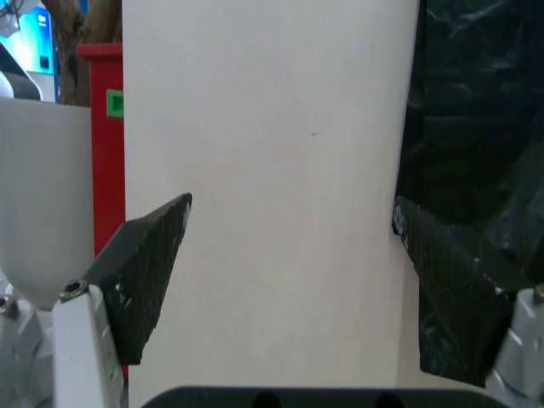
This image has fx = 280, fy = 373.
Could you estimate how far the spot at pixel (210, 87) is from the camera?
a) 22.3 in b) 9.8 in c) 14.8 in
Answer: c
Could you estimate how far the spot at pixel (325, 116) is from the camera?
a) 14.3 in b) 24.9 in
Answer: a
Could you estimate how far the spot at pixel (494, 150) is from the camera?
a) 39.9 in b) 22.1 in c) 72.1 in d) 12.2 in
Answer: d
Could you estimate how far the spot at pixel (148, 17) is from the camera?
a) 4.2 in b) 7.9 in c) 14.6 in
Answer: c
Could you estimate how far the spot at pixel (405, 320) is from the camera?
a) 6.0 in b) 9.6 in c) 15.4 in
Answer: c
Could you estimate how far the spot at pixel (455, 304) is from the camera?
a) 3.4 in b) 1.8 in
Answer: a
